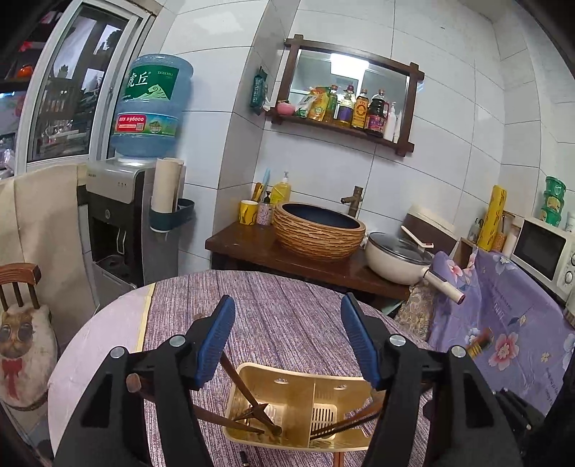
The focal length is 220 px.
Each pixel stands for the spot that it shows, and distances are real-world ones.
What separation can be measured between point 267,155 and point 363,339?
1143 mm

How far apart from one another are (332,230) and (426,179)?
2.358 feet

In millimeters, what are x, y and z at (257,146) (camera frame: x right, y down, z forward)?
(-158, -488, 1049)

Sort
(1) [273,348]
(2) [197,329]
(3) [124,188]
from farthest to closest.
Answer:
(3) [124,188] → (1) [273,348] → (2) [197,329]

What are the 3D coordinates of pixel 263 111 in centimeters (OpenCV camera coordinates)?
(-10.6, -55.9, 82.6)

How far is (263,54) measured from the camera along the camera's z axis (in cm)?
70.3

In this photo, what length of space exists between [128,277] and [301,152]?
0.986m

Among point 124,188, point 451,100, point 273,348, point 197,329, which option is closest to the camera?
point 197,329

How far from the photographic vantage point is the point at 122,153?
0.569 m

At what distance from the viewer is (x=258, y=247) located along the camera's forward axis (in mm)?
825

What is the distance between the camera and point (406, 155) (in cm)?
97.9

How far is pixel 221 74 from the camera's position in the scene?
63.5 centimetres

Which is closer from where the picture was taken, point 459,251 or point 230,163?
point 230,163

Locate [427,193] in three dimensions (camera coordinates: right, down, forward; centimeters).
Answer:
(76.5, -26.0, 101.7)

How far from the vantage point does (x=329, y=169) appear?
3.522 ft

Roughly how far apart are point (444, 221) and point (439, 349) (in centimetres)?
60.2

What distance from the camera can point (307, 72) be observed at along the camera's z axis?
0.922 m

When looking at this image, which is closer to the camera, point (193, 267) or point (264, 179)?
point (193, 267)

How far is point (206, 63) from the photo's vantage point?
0.623 meters

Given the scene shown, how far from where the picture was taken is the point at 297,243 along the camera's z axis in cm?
78.5

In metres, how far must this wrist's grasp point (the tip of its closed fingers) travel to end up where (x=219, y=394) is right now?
0.256

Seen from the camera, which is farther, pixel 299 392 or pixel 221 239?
pixel 221 239

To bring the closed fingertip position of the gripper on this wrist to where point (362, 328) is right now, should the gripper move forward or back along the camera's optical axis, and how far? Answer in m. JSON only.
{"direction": "back", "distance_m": 0.045}

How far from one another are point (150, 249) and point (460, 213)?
1564 mm

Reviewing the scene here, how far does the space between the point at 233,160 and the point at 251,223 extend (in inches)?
12.89

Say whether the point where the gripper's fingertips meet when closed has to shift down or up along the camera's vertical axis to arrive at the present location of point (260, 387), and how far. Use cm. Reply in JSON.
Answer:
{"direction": "down", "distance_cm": 11.9}

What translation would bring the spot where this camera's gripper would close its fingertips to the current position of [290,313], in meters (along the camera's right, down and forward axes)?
(0.006, 0.134, 0.366)
